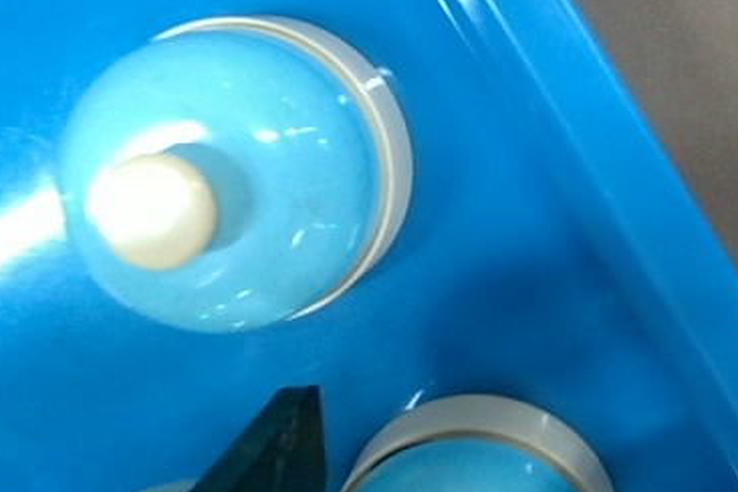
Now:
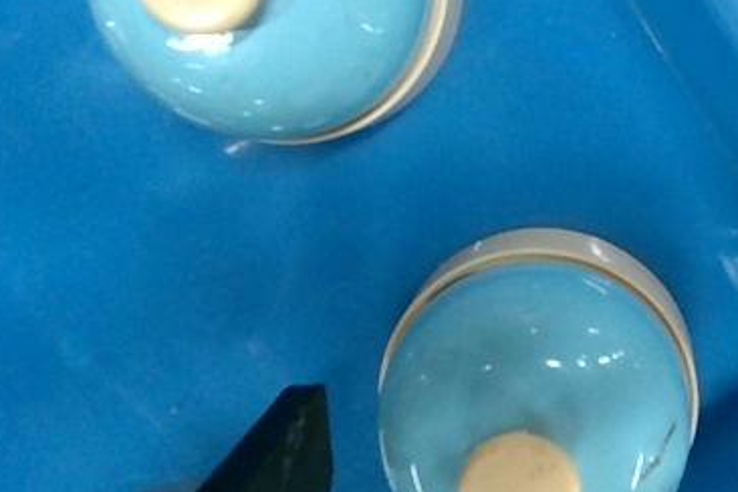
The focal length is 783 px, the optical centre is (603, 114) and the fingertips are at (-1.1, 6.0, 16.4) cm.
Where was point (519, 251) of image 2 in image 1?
[451, 426]
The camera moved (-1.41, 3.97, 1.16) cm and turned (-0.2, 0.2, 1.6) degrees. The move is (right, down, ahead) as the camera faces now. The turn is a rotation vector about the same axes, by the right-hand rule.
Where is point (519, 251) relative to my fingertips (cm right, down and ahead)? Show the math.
In image 1: (451, 426)
Lens distortion: small
With the camera's turn undone = (451, 426) rotated by (0.2, -0.2, -1.6) degrees = (457, 427)
Parallax in y = 427 - 251 = 176 px
Pixels from centre = 427 - 114 = 313 px
Depth = (focal length * move down - pixels from centre * move ahead) / parallax = (783 * 3.97 - 313 * 1.16) / 176 = (3108.51 - 363.08) / 176 = 2745.43 / 176 = 15.6 cm
Right of the camera = (x - centre x) * depth / focal length = (519 - 603) * 15.6 / 783 = -1.7 cm
Down from the camera = (y - centre y) * depth / focal length = (251 - 114) * 15.6 / 783 = 2.7 cm
Offset = (right, down, depth) - fingertips = (-1.7, 2.7, 15.6) - (-1.1, 6.0, 16.4) = (-0.6, -3.3, -0.8) cm
Is that point where the fingertips would close? no
